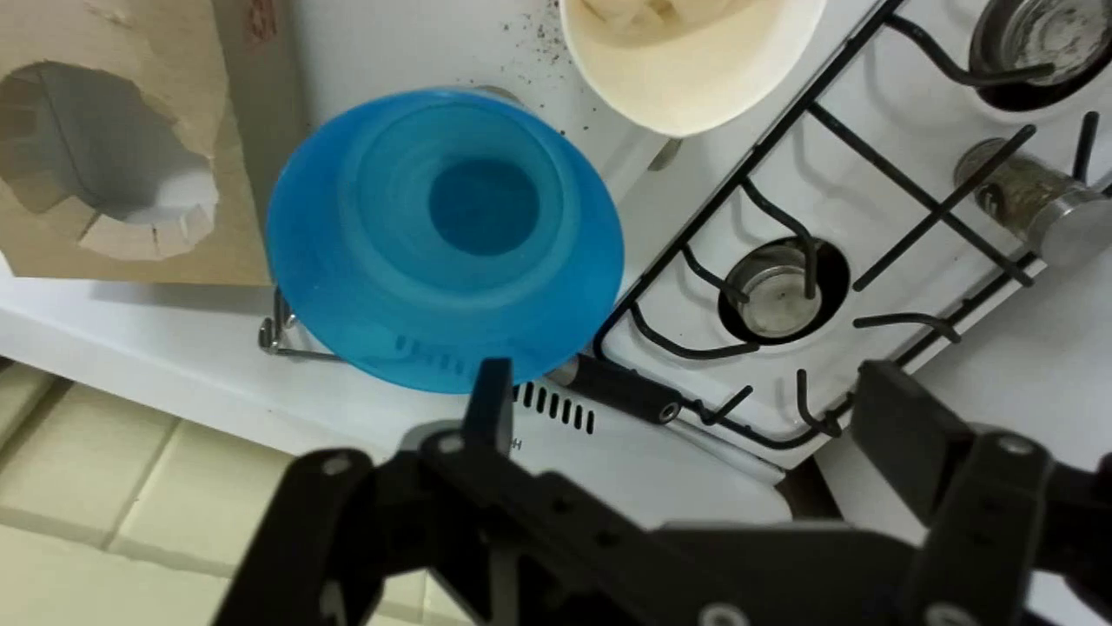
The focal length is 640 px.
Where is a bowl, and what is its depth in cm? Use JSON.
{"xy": [446, 253], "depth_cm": 26.4}
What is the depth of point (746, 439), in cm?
53.7
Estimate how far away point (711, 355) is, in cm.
44.5
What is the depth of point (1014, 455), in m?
0.111
